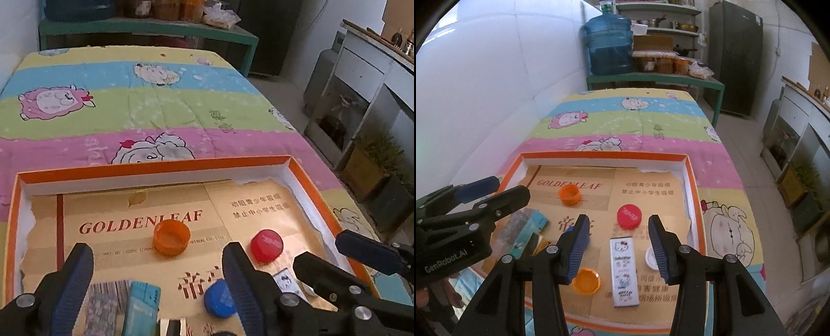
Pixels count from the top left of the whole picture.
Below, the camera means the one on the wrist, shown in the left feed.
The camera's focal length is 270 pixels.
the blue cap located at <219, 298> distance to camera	17.7 centimetres
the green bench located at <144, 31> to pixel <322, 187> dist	75.4 centimetres
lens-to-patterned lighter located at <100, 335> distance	12.9 centimetres
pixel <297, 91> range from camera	215.8 centimetres
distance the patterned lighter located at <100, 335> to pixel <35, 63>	53.0 centimetres
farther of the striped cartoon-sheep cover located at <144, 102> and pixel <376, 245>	the striped cartoon-sheep cover located at <144, 102>
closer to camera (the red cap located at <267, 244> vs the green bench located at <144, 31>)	the red cap
